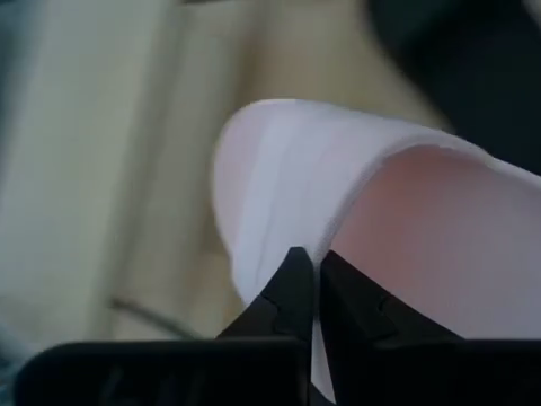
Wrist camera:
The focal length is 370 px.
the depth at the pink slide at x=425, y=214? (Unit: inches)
6.1in.
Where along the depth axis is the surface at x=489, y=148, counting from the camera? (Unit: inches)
9.7in.
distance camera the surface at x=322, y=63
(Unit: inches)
14.2in.
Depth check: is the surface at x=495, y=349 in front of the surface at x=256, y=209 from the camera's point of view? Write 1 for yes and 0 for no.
1
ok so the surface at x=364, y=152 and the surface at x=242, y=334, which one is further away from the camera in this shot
The surface at x=364, y=152.
